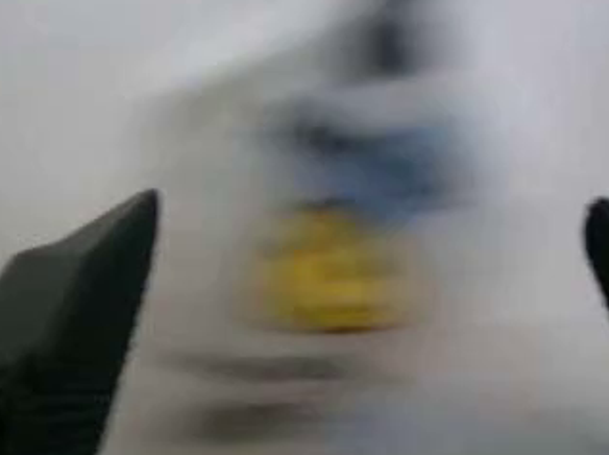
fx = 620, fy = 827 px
the spot at pixel (546, 454) to the spot at pixel (373, 242) depth separation - 5.4 inches
the spot at pixel (565, 158) to the spot at pixel (204, 60) depth separation - 4.0 inches
the spot at pixel (45, 104)/the hanging white bag at pixel (325, 269) farther from lens - the hanging white bag at pixel (325, 269)
the spot at pixel (64, 214) camera distance - 16.5 inches
the spot at pixel (314, 43) depth (from camera) - 16.6 inches
